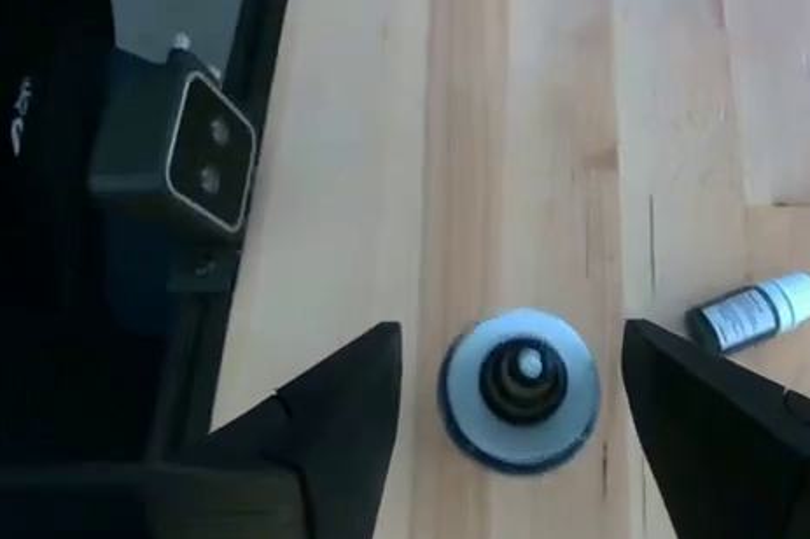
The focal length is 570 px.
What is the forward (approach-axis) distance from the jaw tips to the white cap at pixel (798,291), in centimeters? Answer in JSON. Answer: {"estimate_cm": 7.3}
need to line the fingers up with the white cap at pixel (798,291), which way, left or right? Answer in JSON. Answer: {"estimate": "right"}
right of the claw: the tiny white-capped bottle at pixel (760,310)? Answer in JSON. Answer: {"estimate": true}
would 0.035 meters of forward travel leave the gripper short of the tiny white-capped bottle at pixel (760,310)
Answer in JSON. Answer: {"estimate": true}
